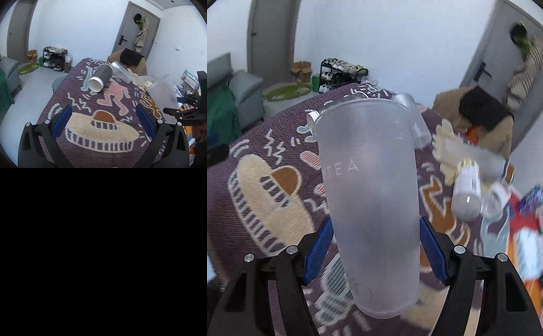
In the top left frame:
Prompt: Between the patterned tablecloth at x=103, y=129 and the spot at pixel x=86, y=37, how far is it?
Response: 178 centimetres.

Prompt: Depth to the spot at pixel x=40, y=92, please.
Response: 105 centimetres.

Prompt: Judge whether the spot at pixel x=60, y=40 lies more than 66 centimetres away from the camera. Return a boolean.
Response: True

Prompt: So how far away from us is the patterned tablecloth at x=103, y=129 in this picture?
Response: 19 centimetres.

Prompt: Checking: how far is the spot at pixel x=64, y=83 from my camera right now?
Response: 27 centimetres.

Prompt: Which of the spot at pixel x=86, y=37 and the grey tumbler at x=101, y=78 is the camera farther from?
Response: The spot at pixel x=86, y=37.

